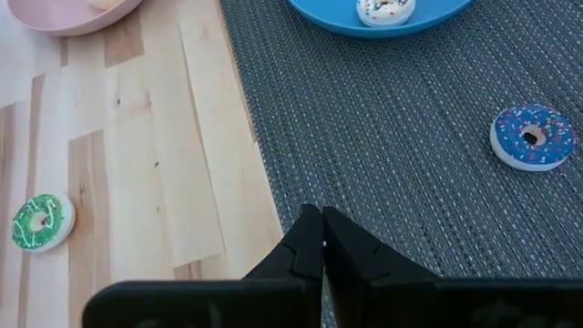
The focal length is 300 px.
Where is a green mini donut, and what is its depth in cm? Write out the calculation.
Location: (43, 221)
Edges: (43, 194), (43, 251)
Span in pixels = 251 − 194 = 57 px
Actual span ≈ 4.7 cm
Distance from the camera = focal length × actual span / span in pixels = 300 × 4.7 / 57 = 24.7 cm
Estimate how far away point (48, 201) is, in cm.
24.6
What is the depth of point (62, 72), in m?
0.318
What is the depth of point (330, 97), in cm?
25.5
